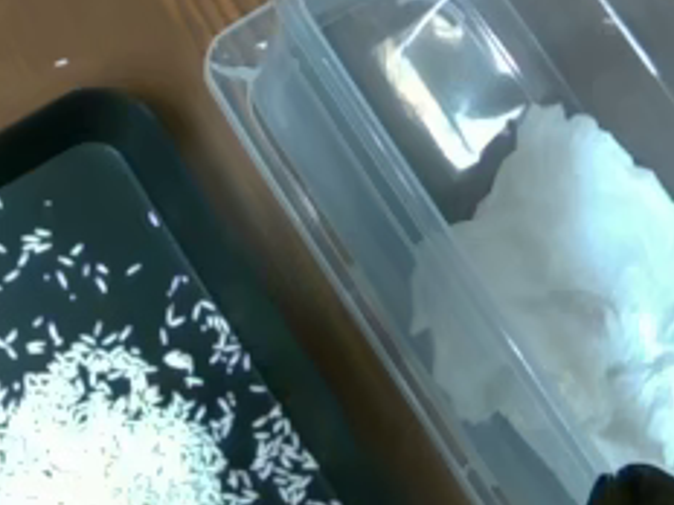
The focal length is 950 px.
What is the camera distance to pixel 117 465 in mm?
352

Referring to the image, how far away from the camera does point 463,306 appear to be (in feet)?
1.098

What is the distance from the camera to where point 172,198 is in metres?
0.375

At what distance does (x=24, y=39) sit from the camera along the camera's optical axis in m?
0.371

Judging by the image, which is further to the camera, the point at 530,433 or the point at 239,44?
the point at 239,44

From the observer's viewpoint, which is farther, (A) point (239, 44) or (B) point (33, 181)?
(A) point (239, 44)

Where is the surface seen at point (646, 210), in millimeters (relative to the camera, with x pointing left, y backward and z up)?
(-120, -400, 18)

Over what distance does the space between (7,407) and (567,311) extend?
0.220m

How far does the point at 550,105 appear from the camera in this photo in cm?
42.5

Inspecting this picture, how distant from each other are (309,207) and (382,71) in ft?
0.231

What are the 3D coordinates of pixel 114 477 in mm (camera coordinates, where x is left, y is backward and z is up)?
(84, -351, -84)

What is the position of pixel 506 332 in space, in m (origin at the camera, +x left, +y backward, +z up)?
(-0.053, -0.320, -0.025)

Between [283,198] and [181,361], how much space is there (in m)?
0.080

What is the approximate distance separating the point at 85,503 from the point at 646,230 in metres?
0.243

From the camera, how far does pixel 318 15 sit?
36.4cm

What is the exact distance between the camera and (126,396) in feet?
1.174

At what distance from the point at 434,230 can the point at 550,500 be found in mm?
135

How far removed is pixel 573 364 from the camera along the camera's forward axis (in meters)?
0.391

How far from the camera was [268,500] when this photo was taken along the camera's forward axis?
1.213 feet

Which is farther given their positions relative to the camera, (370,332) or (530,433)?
(370,332)

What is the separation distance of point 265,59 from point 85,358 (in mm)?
143
